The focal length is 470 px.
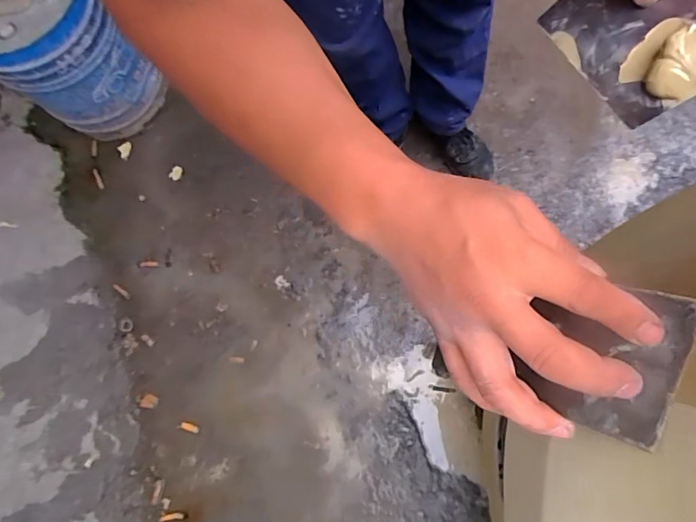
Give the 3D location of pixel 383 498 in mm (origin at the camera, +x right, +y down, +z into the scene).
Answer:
(79, 475, 995)

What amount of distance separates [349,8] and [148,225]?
0.792 m

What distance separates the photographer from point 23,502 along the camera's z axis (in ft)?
3.489

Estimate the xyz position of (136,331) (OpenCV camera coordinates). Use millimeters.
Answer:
(-474, 155, 1161)

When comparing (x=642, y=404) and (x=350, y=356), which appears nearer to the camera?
(x=642, y=404)

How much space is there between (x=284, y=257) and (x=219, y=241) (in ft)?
0.536

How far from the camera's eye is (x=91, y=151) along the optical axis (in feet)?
4.215

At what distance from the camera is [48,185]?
127.5 centimetres

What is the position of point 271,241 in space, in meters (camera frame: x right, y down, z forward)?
(-0.173, -0.050, 1.132)

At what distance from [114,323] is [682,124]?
143.3 cm

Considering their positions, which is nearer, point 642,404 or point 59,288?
point 642,404

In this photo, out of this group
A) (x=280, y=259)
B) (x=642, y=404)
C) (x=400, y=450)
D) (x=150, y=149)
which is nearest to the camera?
(x=642, y=404)

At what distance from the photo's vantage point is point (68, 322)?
1.173 m

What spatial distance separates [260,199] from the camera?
3.778 ft

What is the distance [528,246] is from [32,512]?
1204mm

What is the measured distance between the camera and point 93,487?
1.085 metres

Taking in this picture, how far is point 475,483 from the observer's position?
3.169ft

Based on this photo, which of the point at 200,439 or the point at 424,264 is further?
the point at 200,439

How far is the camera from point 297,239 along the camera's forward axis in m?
1.130

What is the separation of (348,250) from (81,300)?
2.050ft

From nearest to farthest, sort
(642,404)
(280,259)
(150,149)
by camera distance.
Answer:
(642,404) → (280,259) → (150,149)

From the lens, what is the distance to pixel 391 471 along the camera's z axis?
100.0 centimetres

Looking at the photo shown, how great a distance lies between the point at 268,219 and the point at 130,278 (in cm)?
34.6
